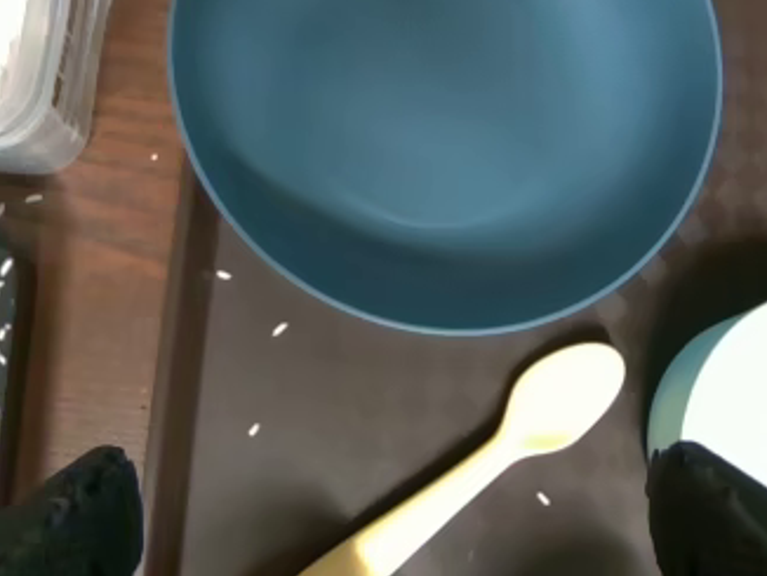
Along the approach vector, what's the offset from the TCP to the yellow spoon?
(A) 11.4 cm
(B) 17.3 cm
B
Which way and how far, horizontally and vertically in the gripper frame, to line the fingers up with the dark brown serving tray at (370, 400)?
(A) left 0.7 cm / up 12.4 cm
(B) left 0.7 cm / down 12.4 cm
B
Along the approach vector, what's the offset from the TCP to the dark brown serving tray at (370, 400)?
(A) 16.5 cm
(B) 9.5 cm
A
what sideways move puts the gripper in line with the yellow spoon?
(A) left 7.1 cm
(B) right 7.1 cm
B
